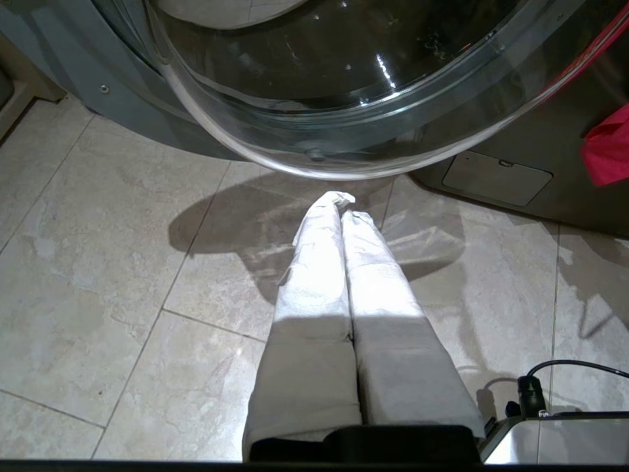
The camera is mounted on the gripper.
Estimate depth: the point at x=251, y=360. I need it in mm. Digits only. 722
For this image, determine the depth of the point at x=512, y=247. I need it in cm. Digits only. 84.7
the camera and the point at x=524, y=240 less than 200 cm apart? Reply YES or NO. YES
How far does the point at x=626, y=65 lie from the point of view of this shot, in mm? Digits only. 580
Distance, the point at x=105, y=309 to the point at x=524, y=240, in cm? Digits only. 79.9
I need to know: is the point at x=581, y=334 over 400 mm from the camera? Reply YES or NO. YES
